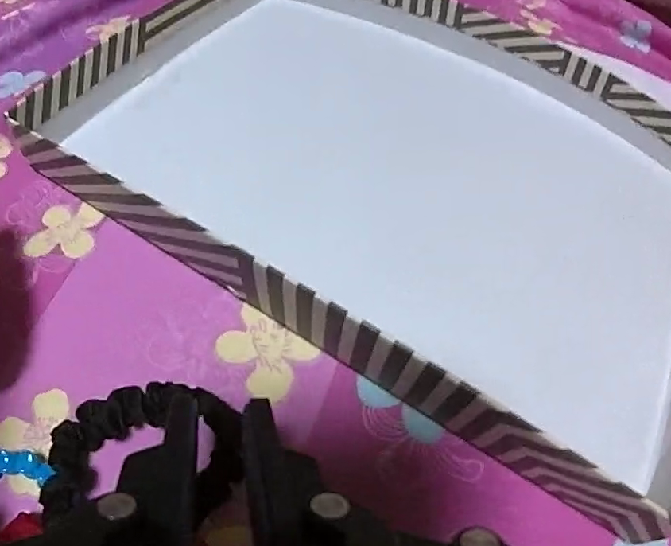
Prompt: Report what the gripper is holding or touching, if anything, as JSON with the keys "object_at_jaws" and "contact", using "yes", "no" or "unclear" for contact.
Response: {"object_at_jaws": "black scrunchie", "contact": "unclear"}

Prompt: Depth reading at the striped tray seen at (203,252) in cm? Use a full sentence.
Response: From the viewpoint of this photo, the striped tray seen at (203,252) is 16.4 cm away.

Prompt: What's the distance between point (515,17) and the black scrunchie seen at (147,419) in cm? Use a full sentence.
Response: Taking depth into account, point (515,17) and the black scrunchie seen at (147,419) are 39.0 cm apart.

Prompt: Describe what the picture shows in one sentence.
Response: A black gripper is positioned at a black scrunchie on a pink and purple flowered cloth, beside an empty tray with striped sides and a white inside.

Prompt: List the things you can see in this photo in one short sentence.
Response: There is a striped tray with a white inside, a black scrunchie, a shiny blue item, a bit of something red, a flowered cloth and a black gripper.

